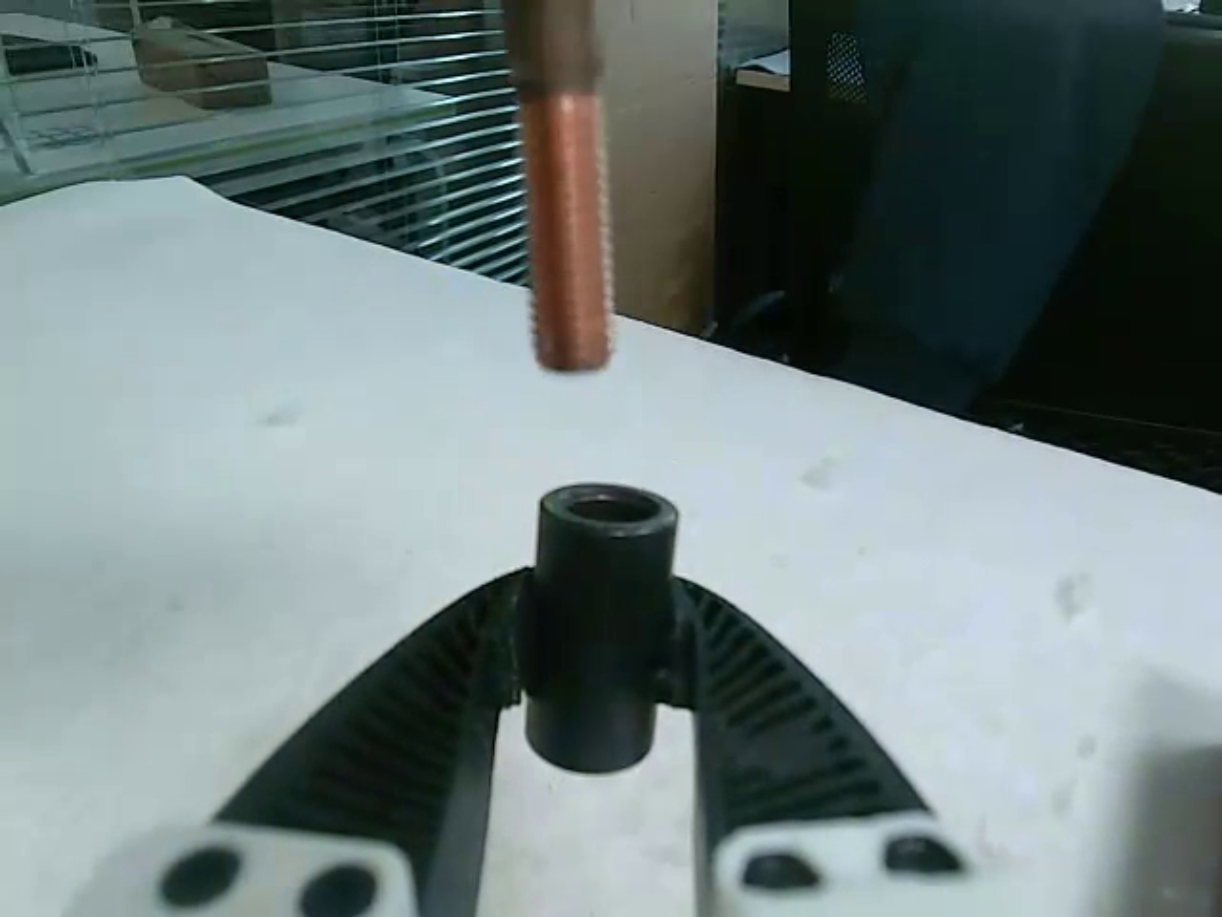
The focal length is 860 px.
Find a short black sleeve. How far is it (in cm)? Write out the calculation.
Location: (600, 629)
Endpoints: (577, 770), (619, 487)
Size in pixels = √((619 - 577)² + (770 - 487)²) = 286 px
Actual size ≈ 4.3 cm
Depth = focal length · actual size / size in pixels = 860 · 4.3 / 286 = 12.9 cm
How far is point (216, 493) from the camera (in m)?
0.34
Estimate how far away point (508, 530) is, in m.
0.32
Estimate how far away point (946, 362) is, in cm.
38.3
